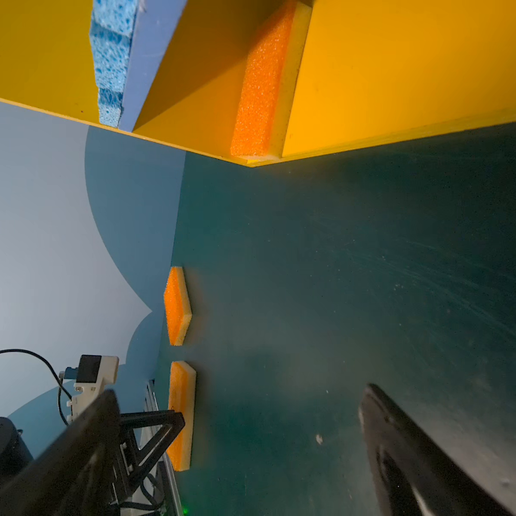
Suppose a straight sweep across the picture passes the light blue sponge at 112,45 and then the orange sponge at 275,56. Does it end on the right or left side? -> right
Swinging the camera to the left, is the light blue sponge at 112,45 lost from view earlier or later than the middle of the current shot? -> later
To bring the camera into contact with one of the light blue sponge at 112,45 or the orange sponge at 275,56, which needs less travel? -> the light blue sponge
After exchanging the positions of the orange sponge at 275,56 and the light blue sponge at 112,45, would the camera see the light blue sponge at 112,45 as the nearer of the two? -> no
